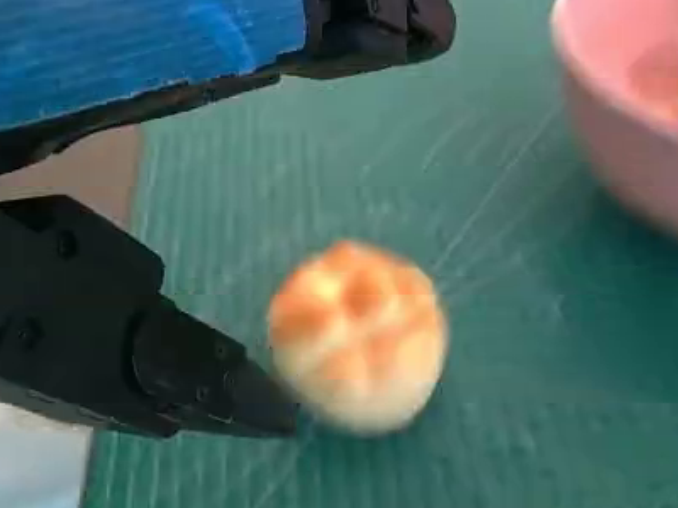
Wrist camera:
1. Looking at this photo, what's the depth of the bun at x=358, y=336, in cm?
Approx. 24.5 centimeters
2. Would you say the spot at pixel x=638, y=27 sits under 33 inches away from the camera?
Yes
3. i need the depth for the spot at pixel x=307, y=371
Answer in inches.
Approx. 9.7 inches
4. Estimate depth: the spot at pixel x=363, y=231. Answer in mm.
Approx. 353 millimeters
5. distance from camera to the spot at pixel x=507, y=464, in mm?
Approx. 270 millimeters
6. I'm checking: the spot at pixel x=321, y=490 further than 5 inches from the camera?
Yes
